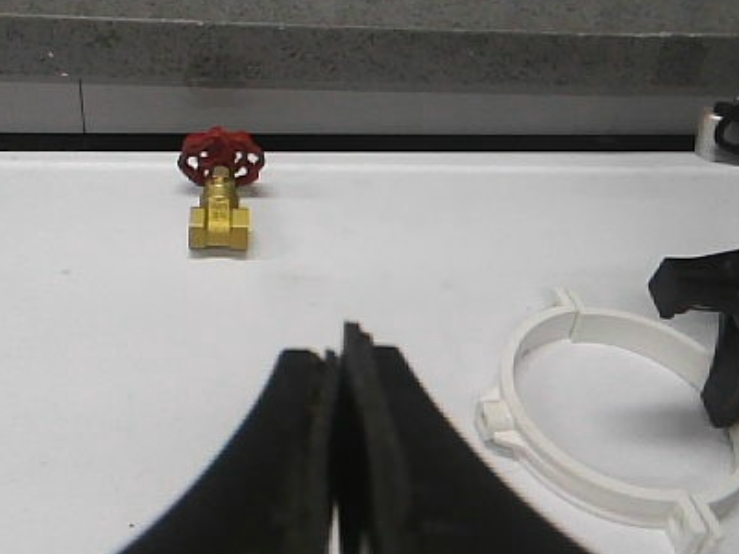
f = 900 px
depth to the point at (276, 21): 52.6 cm
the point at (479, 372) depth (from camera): 47.2 cm
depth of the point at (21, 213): 52.3 cm
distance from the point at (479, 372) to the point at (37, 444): 21.5 cm
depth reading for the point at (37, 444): 40.9 cm
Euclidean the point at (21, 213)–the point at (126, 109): 9.4 cm
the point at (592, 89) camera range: 58.7 cm
